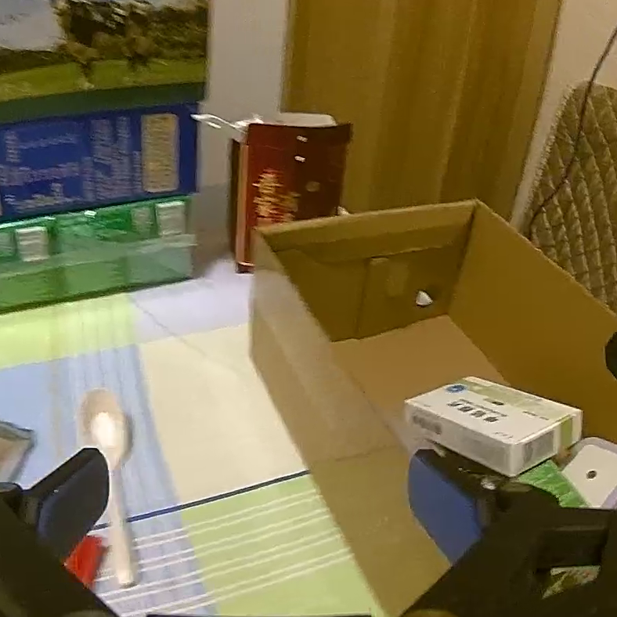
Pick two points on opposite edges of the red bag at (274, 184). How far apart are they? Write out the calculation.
Physical span ~ 10.9 cm
Opposite edges: (231, 193), (346, 170)
Span in pixels = sqrt((346 - 231)**2 + (193 - 170)**2) = 117 px
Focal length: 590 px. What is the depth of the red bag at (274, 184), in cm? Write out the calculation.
Depth = focal length * physical span / span in pixels = 590 * 10.9 / 117 = 55.0 cm
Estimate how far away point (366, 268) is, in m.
0.474
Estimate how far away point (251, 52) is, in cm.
77.5
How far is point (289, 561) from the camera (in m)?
0.352
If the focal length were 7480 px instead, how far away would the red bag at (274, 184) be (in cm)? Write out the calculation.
Depth = focal length * physical span / span in pixels = 7480 * 10.9 / 117 = 696.9 cm
